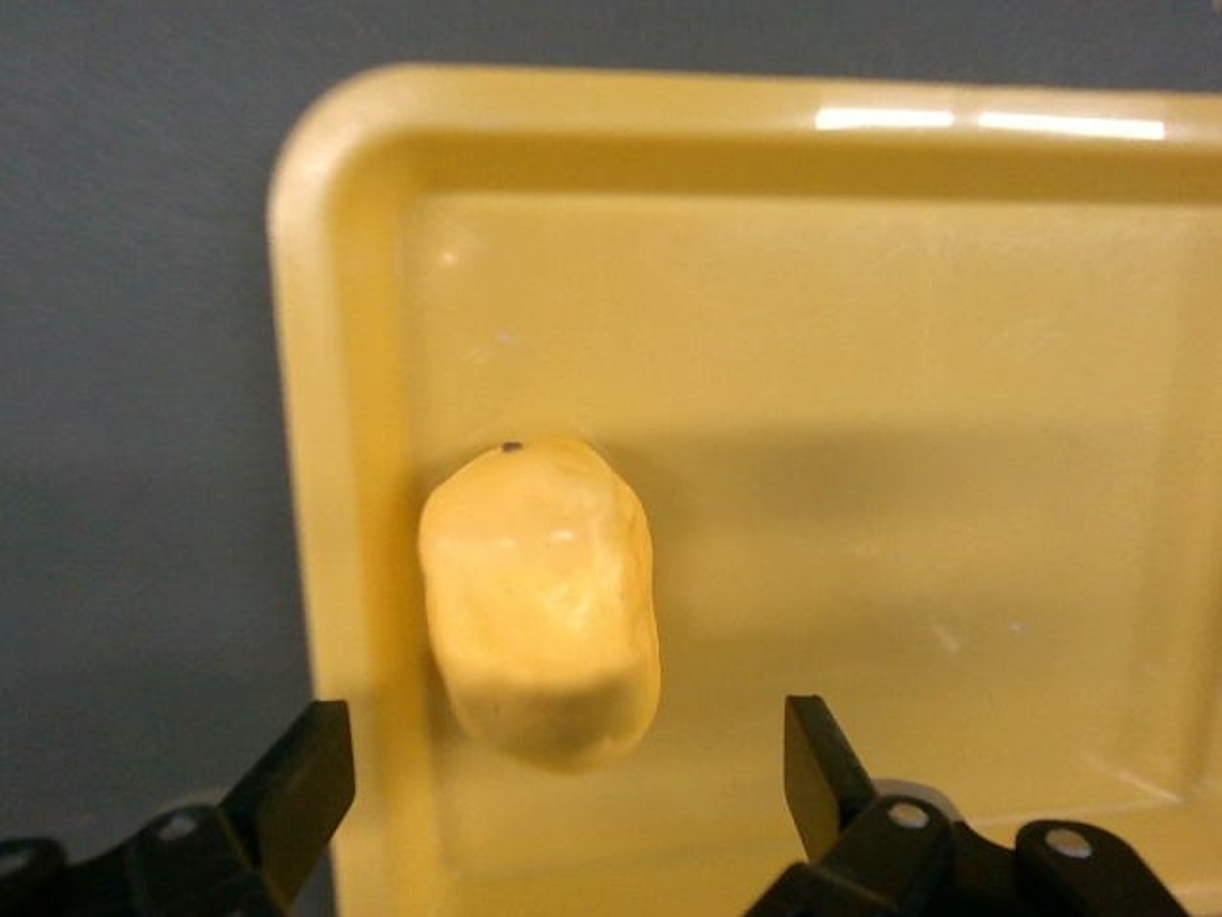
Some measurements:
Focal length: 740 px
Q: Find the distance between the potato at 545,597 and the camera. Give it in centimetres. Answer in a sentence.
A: The depth of the potato at 545,597 is 17.3 cm.
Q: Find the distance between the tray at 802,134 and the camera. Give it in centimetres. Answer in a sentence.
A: The depth of the tray at 802,134 is 19.1 cm.
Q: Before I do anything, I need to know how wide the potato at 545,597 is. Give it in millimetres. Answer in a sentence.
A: From the image, the width of the potato at 545,597 is estimated at 57 mm.
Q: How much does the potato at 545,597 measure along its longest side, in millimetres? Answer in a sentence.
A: The longest measurement of the potato at 545,597 is around 82 mm.
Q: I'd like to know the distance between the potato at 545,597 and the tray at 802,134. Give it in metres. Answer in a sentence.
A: The actual distance between the potato at 545,597 and the tray at 802,134 is close to 0.135 m.
